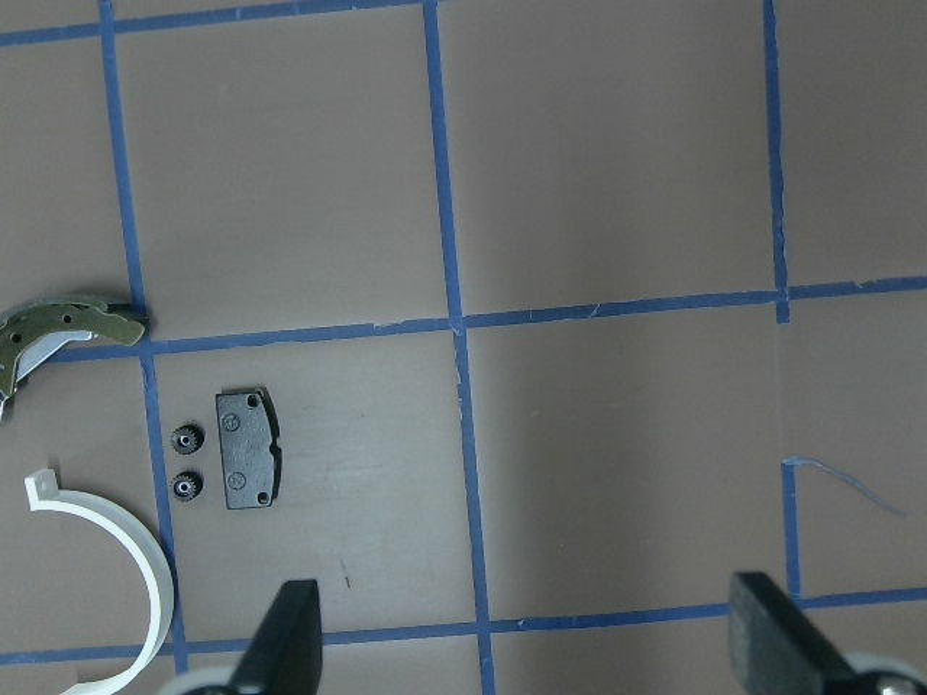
fingertips → the dark toothed gear at (x=189, y=437) ... 16 inches
